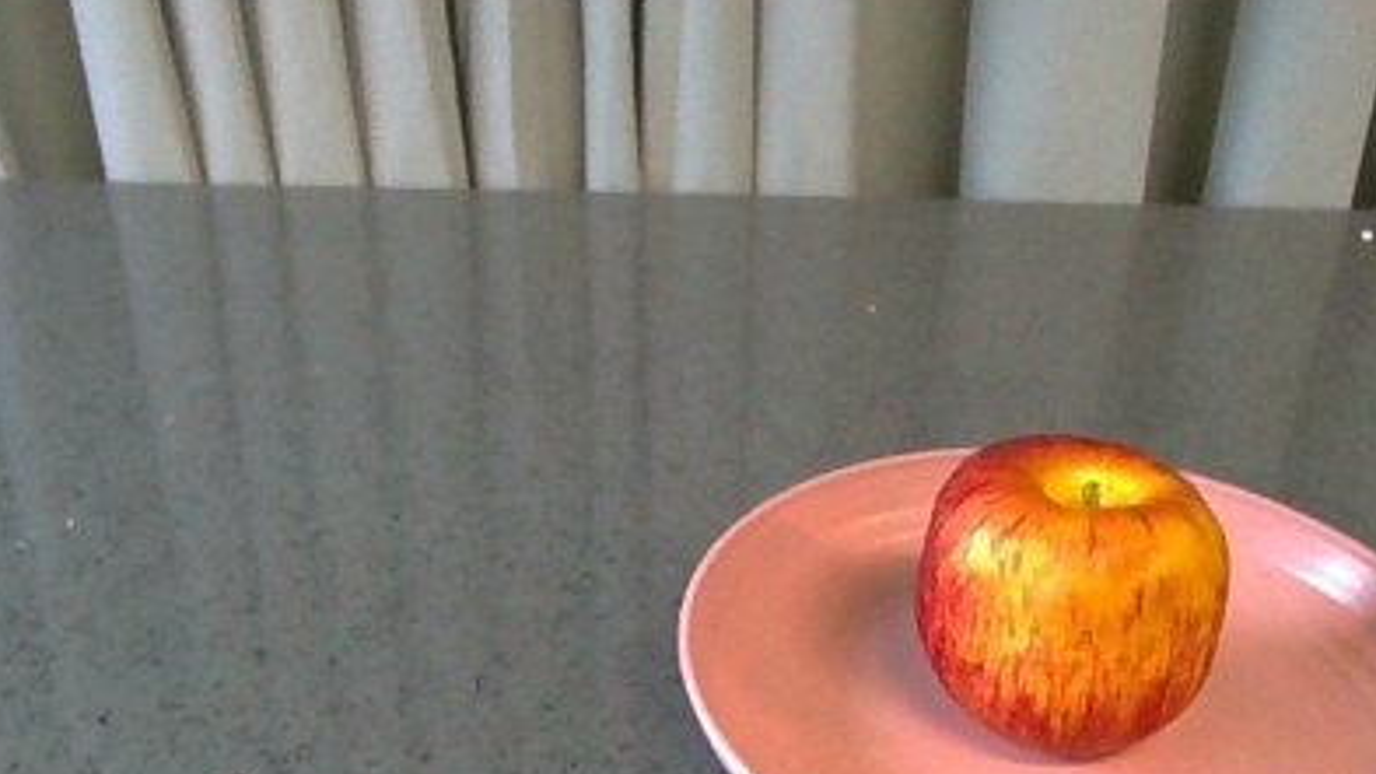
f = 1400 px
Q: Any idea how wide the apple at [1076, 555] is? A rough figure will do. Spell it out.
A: seven centimetres
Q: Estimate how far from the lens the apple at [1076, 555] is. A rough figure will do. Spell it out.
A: thirty centimetres
